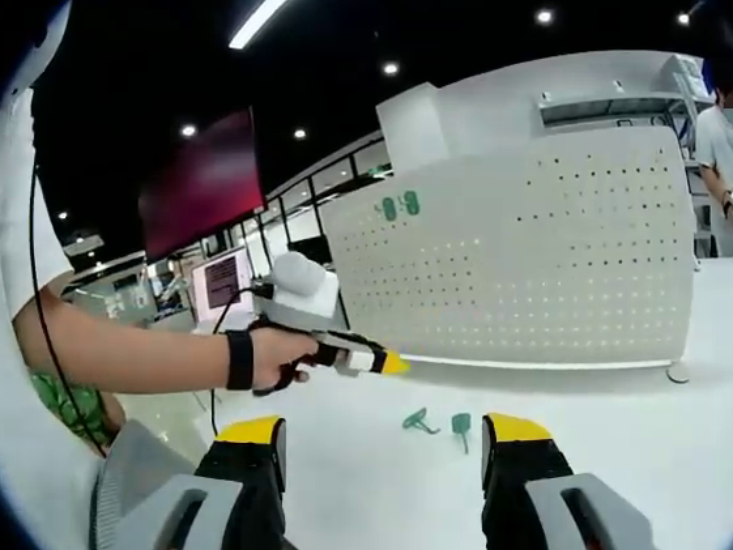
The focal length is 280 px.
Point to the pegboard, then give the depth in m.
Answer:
(523, 268), 0.377 m

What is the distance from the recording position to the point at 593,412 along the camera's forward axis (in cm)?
23.8

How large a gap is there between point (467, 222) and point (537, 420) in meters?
0.318

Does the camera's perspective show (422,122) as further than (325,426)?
Yes

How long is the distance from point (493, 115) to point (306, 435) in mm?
3036

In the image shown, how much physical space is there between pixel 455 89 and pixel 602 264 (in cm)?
304.9

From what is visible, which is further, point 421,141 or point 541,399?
point 421,141

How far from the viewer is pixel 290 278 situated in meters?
0.263

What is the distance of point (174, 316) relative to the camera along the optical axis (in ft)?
10.807

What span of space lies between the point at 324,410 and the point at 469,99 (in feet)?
10.220

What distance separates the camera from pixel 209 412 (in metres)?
0.501

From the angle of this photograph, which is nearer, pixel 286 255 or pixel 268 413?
pixel 286 255

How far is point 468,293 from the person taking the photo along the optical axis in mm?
451

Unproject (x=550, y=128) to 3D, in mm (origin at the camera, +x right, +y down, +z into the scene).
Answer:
(1680, -1409, 1887)

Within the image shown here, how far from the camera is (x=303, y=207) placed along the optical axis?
4981mm

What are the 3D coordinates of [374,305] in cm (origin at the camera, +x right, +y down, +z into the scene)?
(1.7, 6.6, 60.1)

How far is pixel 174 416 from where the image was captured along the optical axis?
0.491 meters

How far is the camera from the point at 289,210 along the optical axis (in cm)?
526.3

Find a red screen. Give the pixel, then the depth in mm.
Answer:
(203, 182), 726 mm
